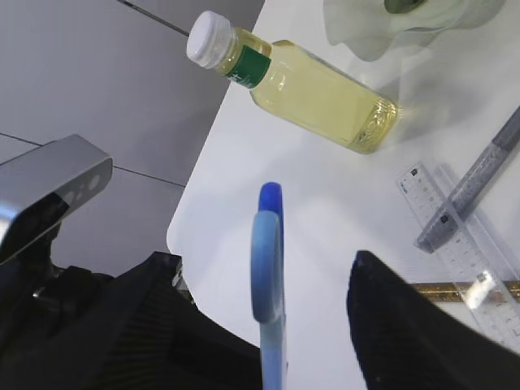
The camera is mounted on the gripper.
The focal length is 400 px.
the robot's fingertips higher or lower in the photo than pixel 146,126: lower
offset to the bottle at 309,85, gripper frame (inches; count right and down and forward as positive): [1.9, -0.2, 9.7]
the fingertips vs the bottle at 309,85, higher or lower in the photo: lower
